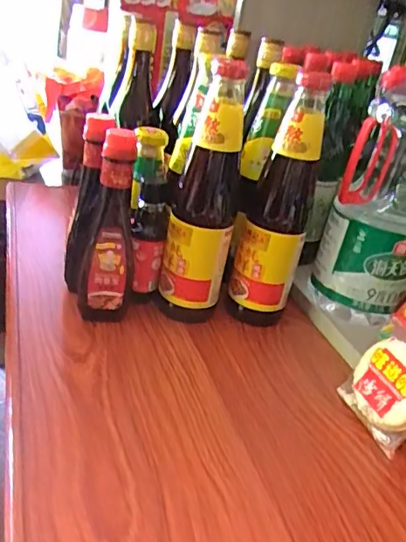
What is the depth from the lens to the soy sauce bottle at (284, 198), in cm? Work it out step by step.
Edges: (317, 70), (247, 323)
Physical size across the view ≈ 28.6 cm
Apparent size = √((317 − 247)² + (323 − 70)²) = 263 px
Focal length ≈ 540 px
Distance = focal length × physical size ÷ apparent size = 540 × 28.6 ÷ 263 = 58.7 cm
